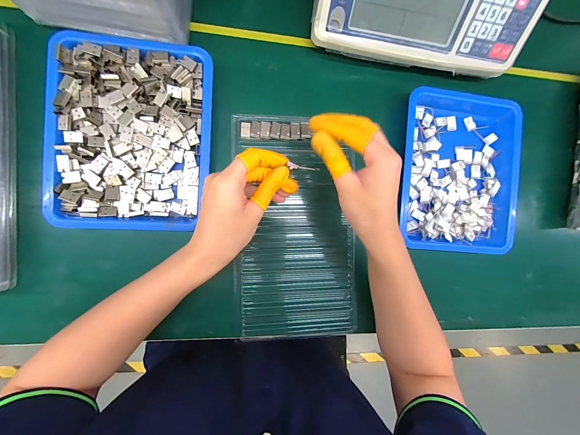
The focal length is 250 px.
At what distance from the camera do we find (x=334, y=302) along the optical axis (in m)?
0.345

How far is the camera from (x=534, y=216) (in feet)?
1.319

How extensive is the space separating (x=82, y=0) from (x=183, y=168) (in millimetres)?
178

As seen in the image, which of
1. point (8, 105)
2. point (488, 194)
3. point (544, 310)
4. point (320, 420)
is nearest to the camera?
point (320, 420)

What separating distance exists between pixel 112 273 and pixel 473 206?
484 mm

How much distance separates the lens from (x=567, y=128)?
15.25 inches

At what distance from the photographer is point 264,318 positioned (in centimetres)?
33.5

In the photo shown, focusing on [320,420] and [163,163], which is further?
[163,163]

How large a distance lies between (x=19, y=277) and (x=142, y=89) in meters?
0.262

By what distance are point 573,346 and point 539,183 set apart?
5.443 ft

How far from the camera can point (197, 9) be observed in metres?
0.309

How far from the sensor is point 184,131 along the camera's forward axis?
0.967ft

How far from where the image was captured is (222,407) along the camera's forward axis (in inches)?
8.76

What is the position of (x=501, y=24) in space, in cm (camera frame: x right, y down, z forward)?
(25.8, -23.6, 30.5)

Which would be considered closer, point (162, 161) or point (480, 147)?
point (162, 161)

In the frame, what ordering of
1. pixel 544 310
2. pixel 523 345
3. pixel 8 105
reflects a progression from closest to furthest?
1. pixel 8 105
2. pixel 544 310
3. pixel 523 345

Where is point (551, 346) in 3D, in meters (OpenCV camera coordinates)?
(1.382, 0.685, 1.320)

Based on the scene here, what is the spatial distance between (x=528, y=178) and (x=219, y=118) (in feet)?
1.658

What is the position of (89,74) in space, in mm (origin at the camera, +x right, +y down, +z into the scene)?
(-223, -158, 277)

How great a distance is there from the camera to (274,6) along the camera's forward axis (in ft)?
1.077

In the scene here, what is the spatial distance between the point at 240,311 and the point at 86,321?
0.519 ft

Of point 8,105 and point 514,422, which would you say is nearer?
point 8,105

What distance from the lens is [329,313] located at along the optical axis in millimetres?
344
